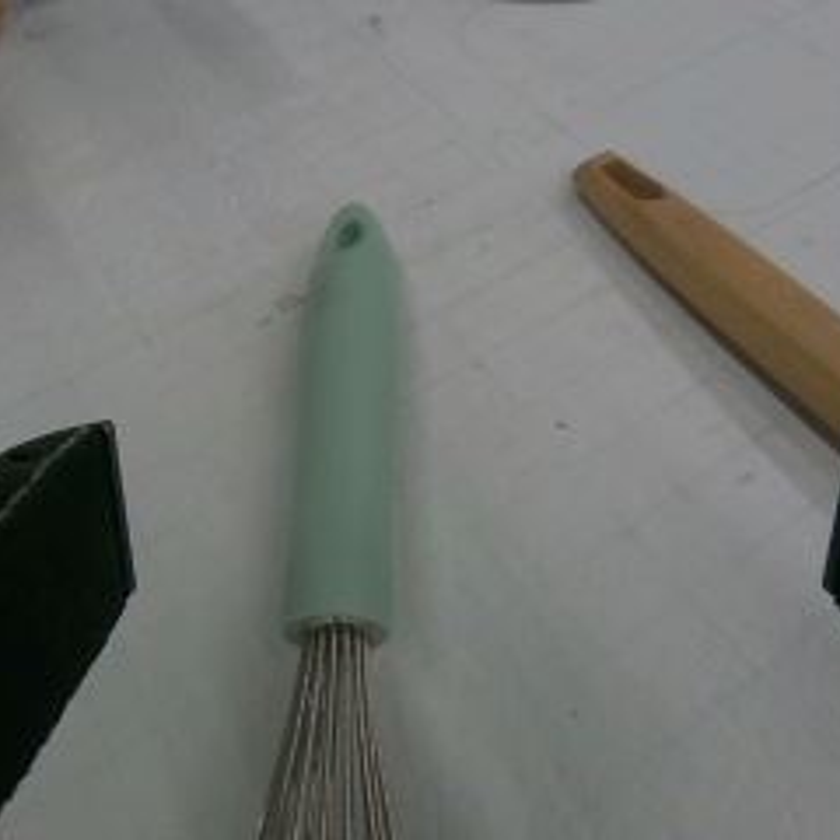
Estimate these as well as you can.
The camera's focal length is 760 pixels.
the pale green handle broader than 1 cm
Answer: Yep.
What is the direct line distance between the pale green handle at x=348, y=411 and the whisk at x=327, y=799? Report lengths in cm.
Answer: 8.3 cm.
